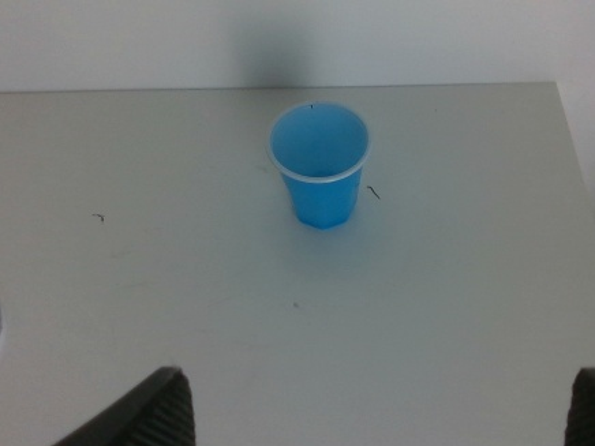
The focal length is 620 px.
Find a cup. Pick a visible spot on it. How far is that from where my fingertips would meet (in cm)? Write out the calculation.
Where the fingertips would meet: at (384, 408), depth ~ 11.9 cm
Cup: at (320, 142), depth ~ 46.6 cm
Ahead = object depth - fingertip depth = 46.6 - 11.9 = 34.7 cm
Right of the fingertips ~ -2.9 cm
Down from the fingertips ~ -10.8 cm
Total distance = sqrt(ahead**2 + right**2 + down**2) = sqrt(34.7**2 + (-2.9)**2 + (-10.8)**2) = 36.5 cm
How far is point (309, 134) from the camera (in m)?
0.457
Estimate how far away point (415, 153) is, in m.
0.515
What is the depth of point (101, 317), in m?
0.438
